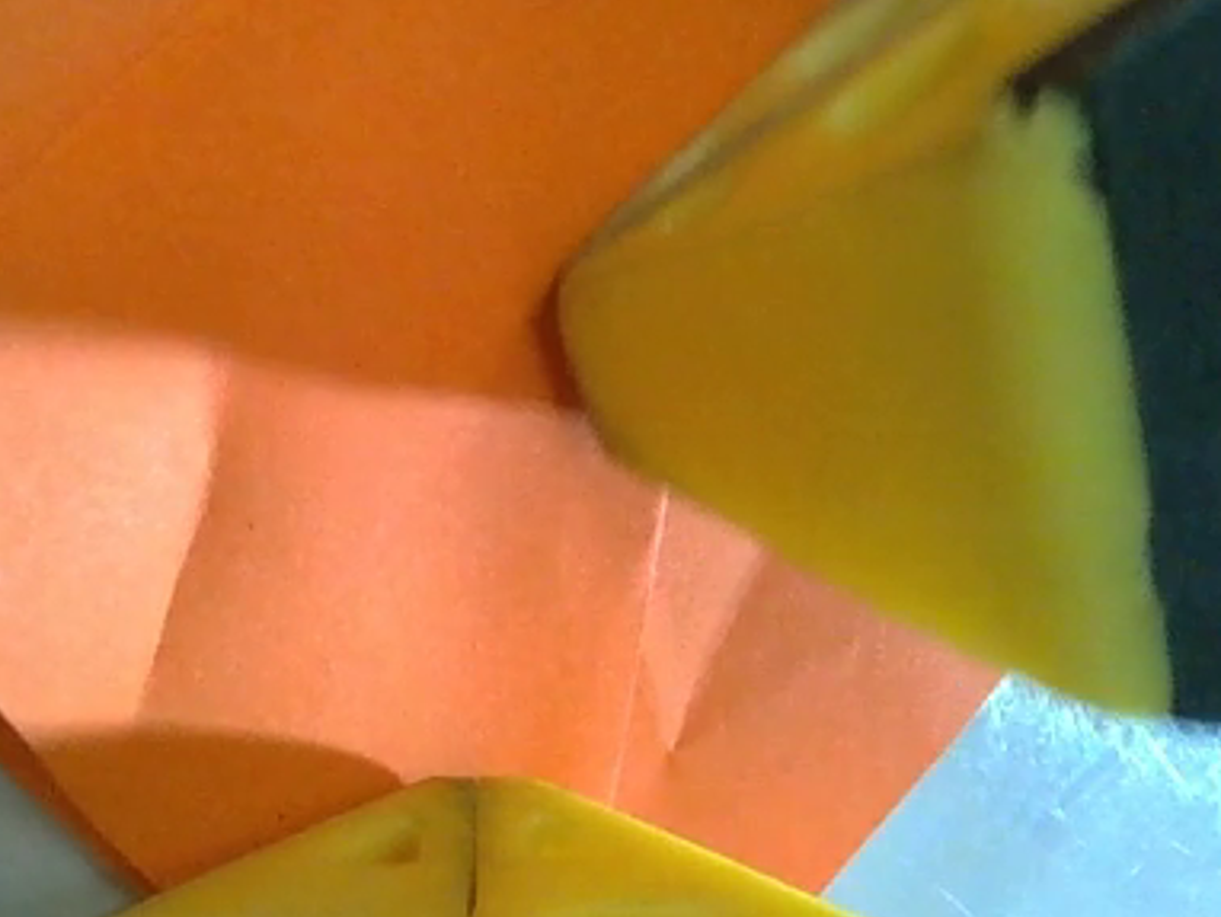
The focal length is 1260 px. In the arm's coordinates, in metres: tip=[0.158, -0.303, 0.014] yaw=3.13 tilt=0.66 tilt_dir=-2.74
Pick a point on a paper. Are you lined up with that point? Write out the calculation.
Paper: at (231, 94)
Where the gripper would land if it went straight down: (461, 836)
Error right in the image ≈ -0.016 m
Error up in the image ≈ 0.055 m
Image right, in the arm's axes = (cos(yaw), sin(yaw)) = (cos(3.13), sin(3.13)) = (-1.000, 0.012)
Image up, in the arm's axes = (-sin(yaw), cos(yaw)) = (-0.012, -1.000)
Move = error right × image right + error up × image up = -0.016 × (-1.000, 0.012) + 0.055 × (-0.012, -1.000) = (0.015, -0.055) m
Target = tip + move = (0.158, -0.303) + (0.015, -0.055) = (0.173, -0.358) m
Length of the move = √(0.015² + (-0.055)²) = 0.057 m
Lined up (within 0.02 m)? 0.057 ≥ 0.02, so no
